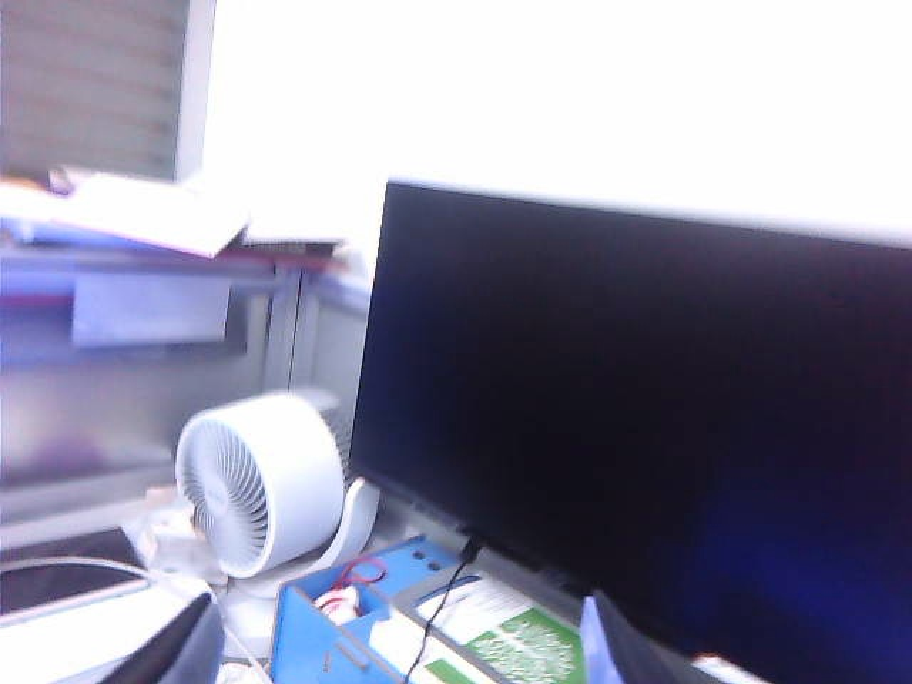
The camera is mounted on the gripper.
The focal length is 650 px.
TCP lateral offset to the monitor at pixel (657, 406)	Right by 14.9 cm
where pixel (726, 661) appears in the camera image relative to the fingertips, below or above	Below
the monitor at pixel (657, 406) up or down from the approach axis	Down
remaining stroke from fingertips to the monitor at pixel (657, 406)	33.6 cm
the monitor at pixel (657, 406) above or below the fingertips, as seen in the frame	Above
